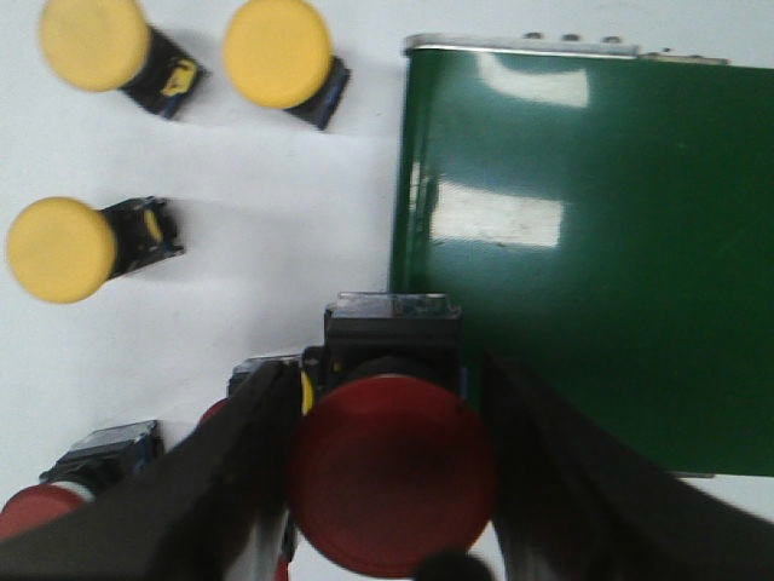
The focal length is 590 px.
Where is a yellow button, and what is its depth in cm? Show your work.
Pixel: (278, 53)
Edges: (224, 54), (331, 54)
Size in the image = 331 - 224 = 107 px
Physical size ~ 3.7 cm
Depth = focal length * physical size / size in the image = 590 * 3.7 / 107 = 20.4 cm
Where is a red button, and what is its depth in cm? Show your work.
Pixel: (393, 472)
Edges: (288, 476), (495, 476)
Size in the image = 495 - 288 = 207 px
Physical size ~ 3.7 cm
Depth = focal length * physical size / size in the image = 590 * 3.7 / 207 = 10.5 cm
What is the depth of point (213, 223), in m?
0.288
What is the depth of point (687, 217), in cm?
21.5
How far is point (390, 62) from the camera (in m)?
0.277
